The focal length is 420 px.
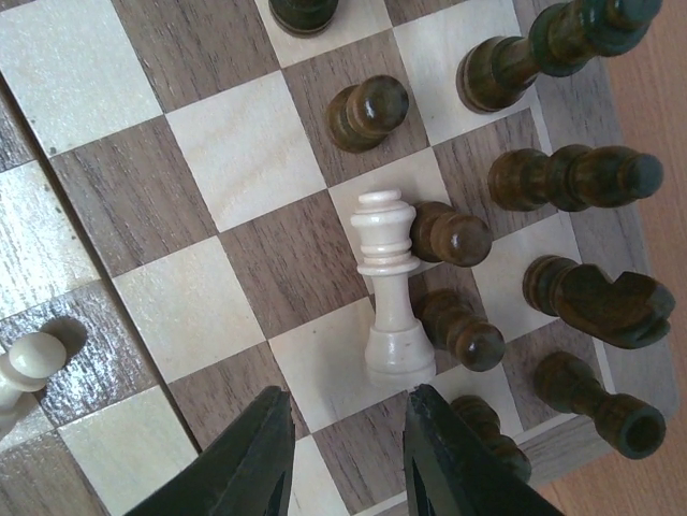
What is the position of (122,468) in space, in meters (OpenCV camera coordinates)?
(-0.059, 0.056, 0.111)

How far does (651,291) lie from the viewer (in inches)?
3.45

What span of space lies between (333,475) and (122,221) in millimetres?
90

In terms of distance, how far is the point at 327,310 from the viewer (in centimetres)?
11.3

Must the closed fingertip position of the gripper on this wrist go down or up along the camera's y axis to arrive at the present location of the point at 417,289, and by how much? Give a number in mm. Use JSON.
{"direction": "up", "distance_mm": 25}

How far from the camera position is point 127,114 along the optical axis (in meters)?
0.097

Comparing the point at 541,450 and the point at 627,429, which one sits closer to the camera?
the point at 627,429

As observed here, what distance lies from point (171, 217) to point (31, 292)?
3.8 cm

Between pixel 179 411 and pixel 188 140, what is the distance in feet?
0.229

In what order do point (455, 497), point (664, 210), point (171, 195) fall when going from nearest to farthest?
point (455, 497) < point (171, 195) < point (664, 210)

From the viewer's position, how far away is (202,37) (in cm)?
9.7

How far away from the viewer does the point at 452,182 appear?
0.370ft

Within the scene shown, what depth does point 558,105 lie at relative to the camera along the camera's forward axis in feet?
0.376

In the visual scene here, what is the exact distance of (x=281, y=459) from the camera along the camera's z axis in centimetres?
8.1

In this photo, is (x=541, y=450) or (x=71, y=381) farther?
(x=541, y=450)

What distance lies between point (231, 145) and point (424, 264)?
0.059 metres

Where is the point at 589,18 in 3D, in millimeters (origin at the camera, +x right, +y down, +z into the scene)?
(40, -39, 68)

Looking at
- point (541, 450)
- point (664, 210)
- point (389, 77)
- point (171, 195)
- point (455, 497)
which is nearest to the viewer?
point (455, 497)

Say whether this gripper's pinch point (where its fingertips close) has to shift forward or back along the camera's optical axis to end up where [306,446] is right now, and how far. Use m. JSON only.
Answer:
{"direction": "forward", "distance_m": 0.023}

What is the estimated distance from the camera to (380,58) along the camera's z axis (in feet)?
0.343

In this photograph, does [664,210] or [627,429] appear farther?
[664,210]

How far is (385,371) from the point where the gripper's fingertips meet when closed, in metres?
0.013

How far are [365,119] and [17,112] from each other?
78 millimetres

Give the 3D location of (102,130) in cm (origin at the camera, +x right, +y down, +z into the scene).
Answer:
(-5.6, -2.9, 9.6)

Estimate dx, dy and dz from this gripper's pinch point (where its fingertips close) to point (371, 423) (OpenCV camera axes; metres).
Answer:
(0.007, 0.014, 0.025)

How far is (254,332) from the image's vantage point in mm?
110

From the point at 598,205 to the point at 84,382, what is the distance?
0.415 feet
